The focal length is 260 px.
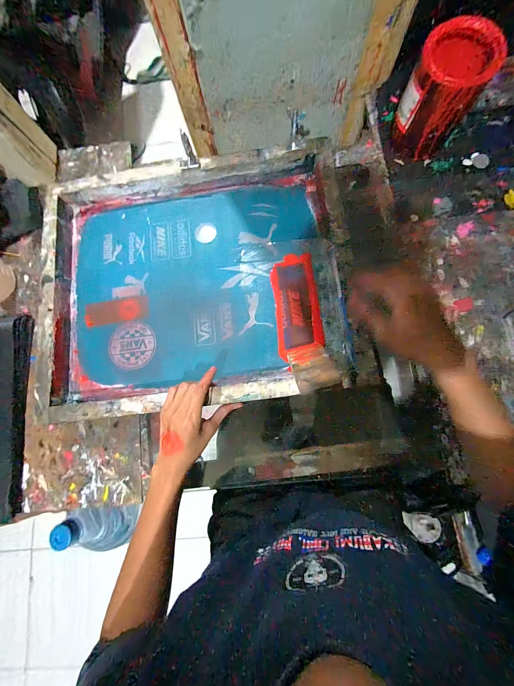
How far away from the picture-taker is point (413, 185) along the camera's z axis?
1.620 feet

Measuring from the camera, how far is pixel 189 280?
19.38 inches

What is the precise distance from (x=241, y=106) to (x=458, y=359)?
60.5 cm

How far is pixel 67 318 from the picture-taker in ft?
1.60

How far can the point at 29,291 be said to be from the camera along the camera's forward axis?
0.52m

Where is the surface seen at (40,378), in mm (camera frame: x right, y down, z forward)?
(-356, 59, 433)

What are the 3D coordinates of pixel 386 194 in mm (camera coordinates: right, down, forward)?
(246, -282, 501)

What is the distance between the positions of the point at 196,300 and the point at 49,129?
1.04 meters

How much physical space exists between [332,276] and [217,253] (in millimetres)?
216

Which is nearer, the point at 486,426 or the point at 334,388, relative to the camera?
the point at 486,426

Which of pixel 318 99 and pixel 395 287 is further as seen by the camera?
pixel 318 99

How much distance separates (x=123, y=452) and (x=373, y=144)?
2.431ft

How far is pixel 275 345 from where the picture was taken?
45.7 centimetres

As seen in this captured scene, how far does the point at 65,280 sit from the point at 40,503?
39.9 cm

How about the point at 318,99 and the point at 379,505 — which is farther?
the point at 318,99

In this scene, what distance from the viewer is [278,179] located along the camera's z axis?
51.3 centimetres

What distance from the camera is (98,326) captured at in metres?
0.49

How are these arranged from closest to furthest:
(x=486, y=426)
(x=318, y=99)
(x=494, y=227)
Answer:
(x=486, y=426) → (x=494, y=227) → (x=318, y=99)

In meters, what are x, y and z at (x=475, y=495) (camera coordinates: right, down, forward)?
(0.249, 0.174, 0.300)

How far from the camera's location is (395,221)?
1.619 ft

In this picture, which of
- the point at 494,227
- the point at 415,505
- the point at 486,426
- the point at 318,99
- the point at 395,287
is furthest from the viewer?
the point at 318,99

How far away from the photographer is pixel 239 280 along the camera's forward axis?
1.583ft

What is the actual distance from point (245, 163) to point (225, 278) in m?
0.22
